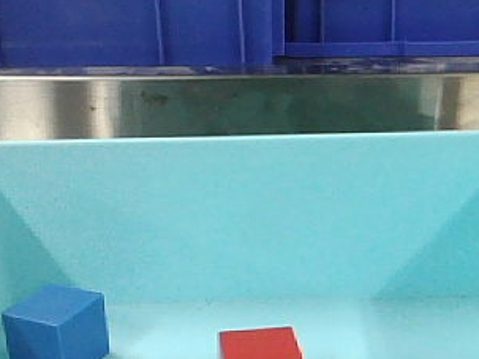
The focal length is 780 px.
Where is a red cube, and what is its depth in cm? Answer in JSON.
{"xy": [261, 351], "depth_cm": 35.1}
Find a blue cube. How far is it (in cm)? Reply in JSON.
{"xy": [56, 331], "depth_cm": 36.4}
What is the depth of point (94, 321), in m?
0.39
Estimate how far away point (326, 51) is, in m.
0.71
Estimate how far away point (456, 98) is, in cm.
57.3
